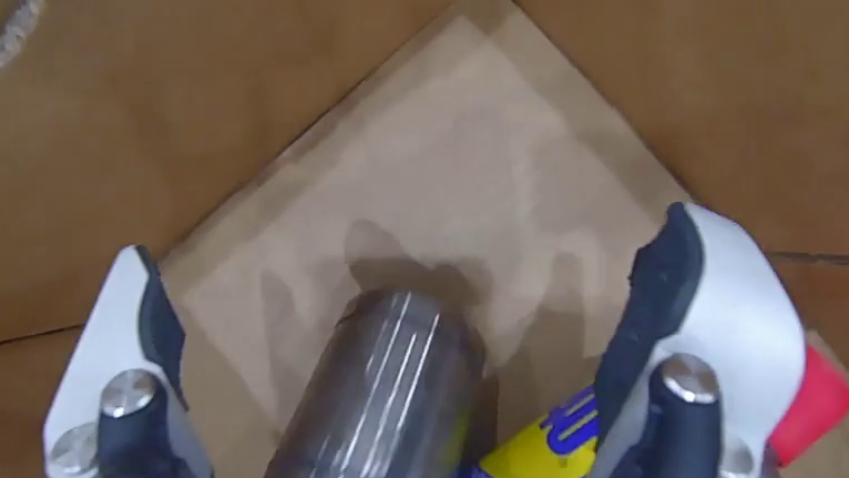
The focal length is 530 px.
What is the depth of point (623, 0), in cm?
13.7
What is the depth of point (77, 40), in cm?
9.8
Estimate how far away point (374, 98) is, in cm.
20.1
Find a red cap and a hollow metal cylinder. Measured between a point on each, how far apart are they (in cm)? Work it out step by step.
Red cap: pixel (821, 403), depth: about 13.9 cm
Hollow metal cylinder: pixel (364, 467), depth: about 13.2 cm
Difference across the image: about 12.5 cm
Depth difference = 13.9 - 13.2 = 0.7 cm
Distance = sqrt(difference across the image^2 + depth difference^2) = sqrt(12.5^2 + 0.7^2) = 12.5 cm
